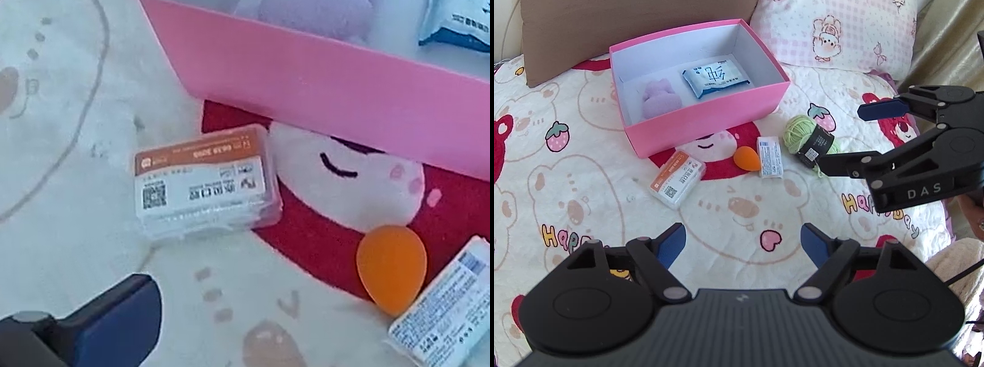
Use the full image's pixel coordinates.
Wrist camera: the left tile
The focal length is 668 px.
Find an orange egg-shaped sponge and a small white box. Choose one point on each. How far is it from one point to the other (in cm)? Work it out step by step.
Orange egg-shaped sponge: pixel (392, 265), depth: about 36.7 cm
Small white box: pixel (459, 308), depth: about 35.7 cm
Offset in the image plane: about 4.4 cm
Depth offset = 36.7 - 35.7 = 1.0 cm
Distance = sqrt(offset in the image plane^2 + depth offset^2) = sqrt(4.4^2 + 1.0^2) = 4.5 cm
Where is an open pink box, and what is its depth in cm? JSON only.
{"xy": [392, 107], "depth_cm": 37.2}
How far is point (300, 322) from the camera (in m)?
0.375
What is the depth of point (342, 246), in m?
0.398
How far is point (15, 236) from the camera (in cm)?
40.1
